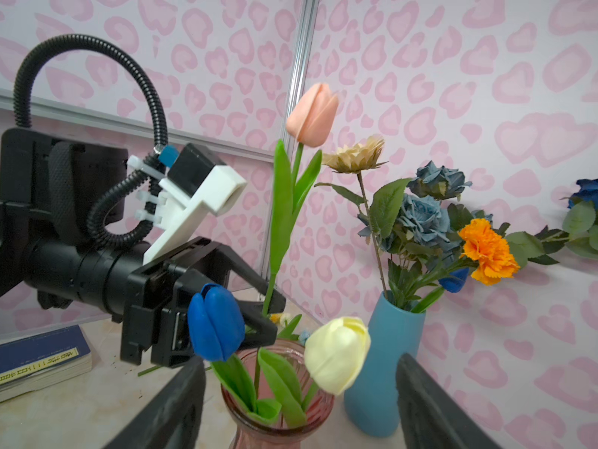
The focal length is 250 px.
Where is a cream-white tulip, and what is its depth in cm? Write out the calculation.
Pixel: (337, 345)
Edge pixels: (310, 375), (367, 332)
Size in the image = √((367 - 310)² + (375 - 332)²) = 71 px
True size ≈ 3.9 cm
Depth = focal length · true size / size in the image = 250 · 3.9 / 71 = 13.7 cm
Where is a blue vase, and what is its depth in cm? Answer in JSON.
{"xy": [395, 324], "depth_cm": 38.5}
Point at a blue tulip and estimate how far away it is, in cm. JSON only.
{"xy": [215, 321], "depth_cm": 15.8}
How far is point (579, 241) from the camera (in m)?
0.330
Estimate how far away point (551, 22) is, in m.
0.393
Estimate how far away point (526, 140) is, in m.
0.413
